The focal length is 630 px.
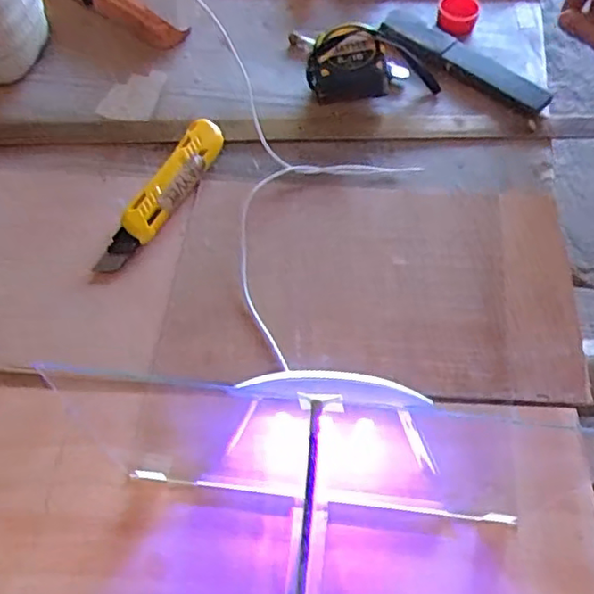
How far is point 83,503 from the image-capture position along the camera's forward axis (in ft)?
1.321

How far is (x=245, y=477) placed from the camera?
41.5cm

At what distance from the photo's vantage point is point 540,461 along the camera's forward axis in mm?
421

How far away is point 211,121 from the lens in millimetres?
555

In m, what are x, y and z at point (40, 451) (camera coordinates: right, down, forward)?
(-0.172, 0.104, 0.419)

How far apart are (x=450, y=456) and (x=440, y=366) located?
0.067 metres

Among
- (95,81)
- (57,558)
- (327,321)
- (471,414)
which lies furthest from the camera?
(95,81)

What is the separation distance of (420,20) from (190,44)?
0.754 ft

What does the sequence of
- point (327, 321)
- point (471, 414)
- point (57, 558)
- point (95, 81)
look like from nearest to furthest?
point (57, 558) < point (471, 414) < point (327, 321) < point (95, 81)

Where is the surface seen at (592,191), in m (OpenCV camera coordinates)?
(0.706, -0.252, 1.494)

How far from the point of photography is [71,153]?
1.809 feet

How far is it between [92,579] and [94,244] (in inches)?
9.78

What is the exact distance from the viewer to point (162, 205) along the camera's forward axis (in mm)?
505

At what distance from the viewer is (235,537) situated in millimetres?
396

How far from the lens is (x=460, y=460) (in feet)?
1.367

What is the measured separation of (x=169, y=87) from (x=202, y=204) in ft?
0.473

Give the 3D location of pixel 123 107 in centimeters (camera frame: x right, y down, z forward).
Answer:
(-16.1, -17.5, 57.9)

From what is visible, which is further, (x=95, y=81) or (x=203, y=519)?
(x=95, y=81)

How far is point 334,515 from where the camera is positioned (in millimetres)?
400

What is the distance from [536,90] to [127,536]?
511mm

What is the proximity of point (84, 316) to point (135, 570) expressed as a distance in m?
0.188

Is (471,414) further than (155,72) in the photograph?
No

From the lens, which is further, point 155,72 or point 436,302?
point 155,72
